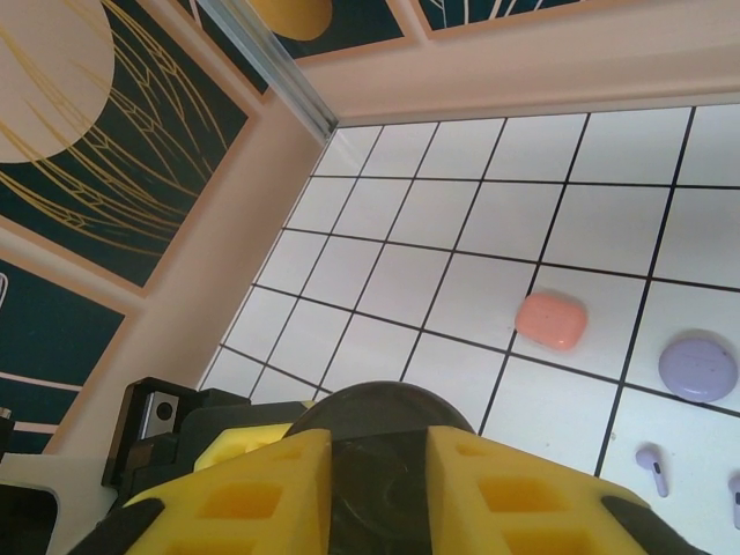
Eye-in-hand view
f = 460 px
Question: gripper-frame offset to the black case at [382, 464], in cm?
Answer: Right: 0.0 centimetres / down: 0.2 centimetres / back: 0.2 centimetres

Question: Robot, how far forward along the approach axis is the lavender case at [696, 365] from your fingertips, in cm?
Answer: 20.9 centimetres

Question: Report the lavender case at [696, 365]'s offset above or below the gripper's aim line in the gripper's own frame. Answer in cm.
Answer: Down: 13.6 centimetres

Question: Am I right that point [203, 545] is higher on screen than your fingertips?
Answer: No

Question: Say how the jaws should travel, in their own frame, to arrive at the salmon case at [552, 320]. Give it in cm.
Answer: Right: 16.2 centimetres / down: 14.3 centimetres / forward: 28.7 centimetres

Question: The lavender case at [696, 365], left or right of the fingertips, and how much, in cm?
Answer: Right: 24.3 centimetres

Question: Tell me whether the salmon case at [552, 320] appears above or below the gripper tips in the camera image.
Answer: Above

